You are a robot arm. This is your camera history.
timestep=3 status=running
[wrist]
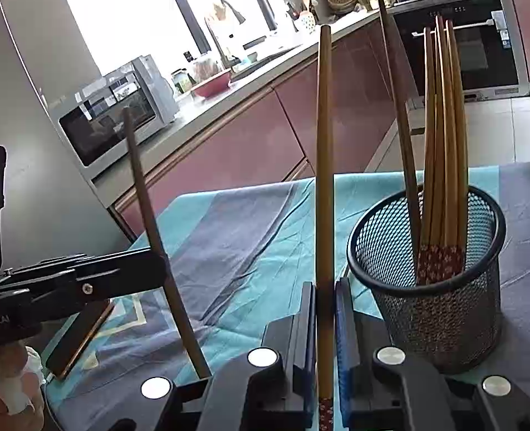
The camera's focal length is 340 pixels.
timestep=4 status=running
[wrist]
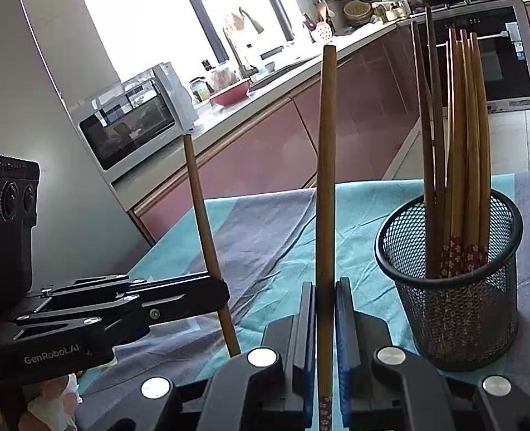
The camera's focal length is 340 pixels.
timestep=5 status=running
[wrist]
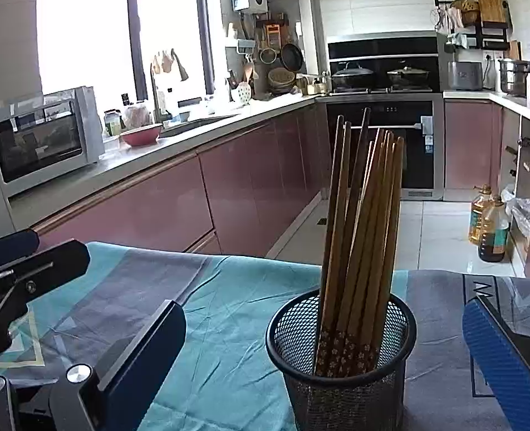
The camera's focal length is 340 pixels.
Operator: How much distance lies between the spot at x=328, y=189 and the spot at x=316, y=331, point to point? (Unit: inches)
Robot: 93.4
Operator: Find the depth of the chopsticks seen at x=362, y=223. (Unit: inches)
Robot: 8.4
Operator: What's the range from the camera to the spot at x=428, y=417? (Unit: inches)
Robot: 7.6
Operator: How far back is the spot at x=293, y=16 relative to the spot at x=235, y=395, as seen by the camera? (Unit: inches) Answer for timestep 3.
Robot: 77.9
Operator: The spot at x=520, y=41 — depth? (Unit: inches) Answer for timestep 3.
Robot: 56.9
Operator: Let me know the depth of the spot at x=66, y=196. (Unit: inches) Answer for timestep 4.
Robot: 23.2
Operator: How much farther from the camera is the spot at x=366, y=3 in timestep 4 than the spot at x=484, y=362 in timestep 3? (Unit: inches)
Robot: 81.3
